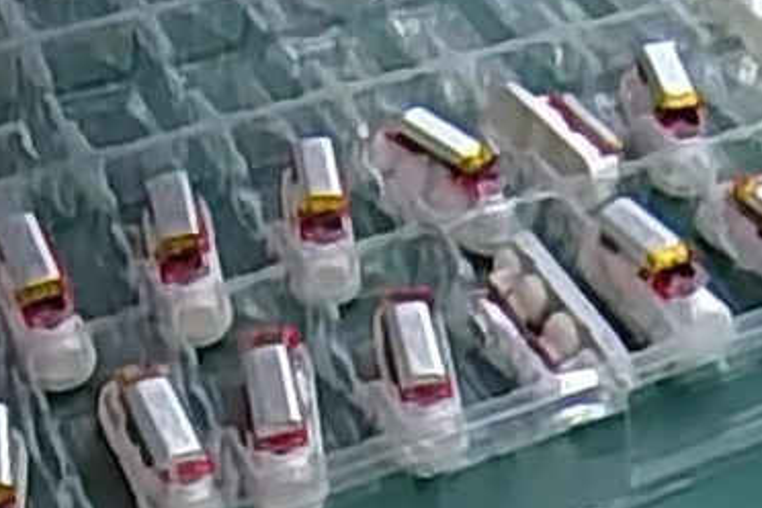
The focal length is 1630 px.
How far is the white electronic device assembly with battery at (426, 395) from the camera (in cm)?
45.6
